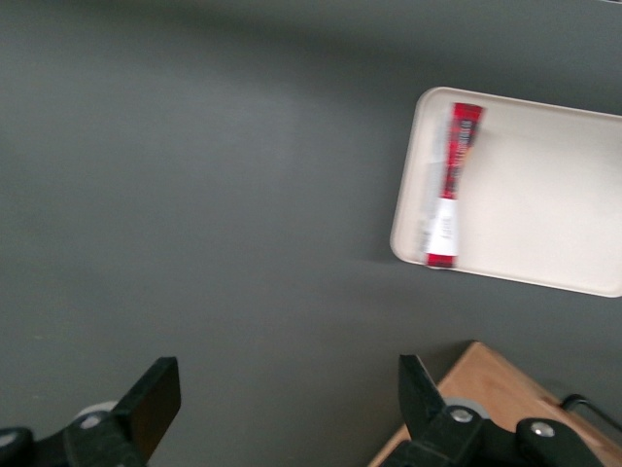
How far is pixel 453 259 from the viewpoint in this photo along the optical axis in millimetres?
484

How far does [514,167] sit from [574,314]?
25.3 cm

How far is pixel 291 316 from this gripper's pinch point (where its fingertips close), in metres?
0.46

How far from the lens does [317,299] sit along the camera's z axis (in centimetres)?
61.0

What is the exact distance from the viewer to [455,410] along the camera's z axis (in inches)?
4.12

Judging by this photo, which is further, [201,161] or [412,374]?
[201,161]

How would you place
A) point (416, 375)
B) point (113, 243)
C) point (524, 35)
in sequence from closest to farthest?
point (416, 375) < point (524, 35) < point (113, 243)

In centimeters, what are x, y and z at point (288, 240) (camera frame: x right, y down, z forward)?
(-4.1, 0.3, 59.9)

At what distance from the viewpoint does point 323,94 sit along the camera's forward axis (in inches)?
22.25

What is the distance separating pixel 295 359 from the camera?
2.057 feet

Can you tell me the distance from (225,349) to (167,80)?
0.44 meters

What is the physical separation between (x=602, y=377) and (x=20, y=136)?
3.311 ft

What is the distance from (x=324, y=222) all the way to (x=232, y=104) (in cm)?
22.8

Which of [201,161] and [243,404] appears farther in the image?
[243,404]

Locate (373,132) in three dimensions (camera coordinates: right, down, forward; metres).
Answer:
(0.090, -0.160, 0.568)

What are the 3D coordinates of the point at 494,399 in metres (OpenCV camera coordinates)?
(0.239, 0.213, 0.496)

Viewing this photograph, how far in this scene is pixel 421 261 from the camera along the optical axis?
590mm

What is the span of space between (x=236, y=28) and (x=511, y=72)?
0.41 metres

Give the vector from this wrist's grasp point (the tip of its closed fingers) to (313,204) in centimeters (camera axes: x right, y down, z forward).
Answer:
(1.2, -10.5, 42.6)

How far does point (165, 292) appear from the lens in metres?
0.62

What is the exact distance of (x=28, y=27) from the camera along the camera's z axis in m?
0.58

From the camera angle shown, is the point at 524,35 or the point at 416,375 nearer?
the point at 416,375

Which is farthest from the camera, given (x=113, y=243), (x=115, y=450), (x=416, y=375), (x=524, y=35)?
(x=113, y=243)

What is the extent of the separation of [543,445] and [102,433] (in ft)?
0.36

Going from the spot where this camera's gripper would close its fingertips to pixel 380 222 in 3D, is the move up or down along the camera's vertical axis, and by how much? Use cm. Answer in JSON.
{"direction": "up", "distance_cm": 7.8}

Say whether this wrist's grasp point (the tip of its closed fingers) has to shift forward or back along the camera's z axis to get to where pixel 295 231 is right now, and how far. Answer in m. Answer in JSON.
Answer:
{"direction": "forward", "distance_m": 0.433}

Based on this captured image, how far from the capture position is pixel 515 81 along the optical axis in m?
0.55
